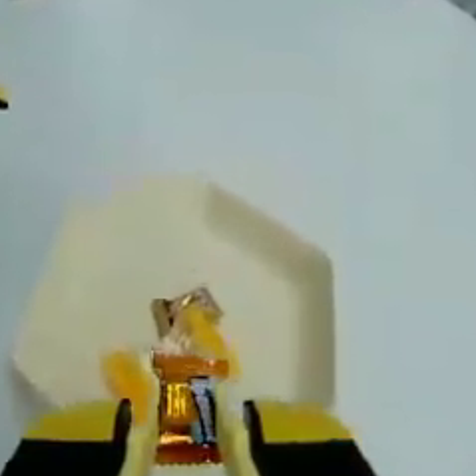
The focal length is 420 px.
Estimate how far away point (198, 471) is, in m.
0.222
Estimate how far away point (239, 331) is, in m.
0.280
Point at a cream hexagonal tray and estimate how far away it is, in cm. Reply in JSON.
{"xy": [166, 236], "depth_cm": 32.8}
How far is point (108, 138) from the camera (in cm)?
41.0
